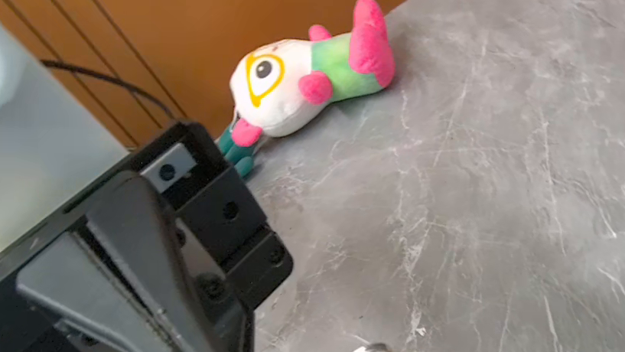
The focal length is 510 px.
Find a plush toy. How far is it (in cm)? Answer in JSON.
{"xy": [292, 75], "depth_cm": 54.4}
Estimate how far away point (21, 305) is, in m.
0.149
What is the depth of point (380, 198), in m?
0.483
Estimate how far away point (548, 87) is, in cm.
48.6
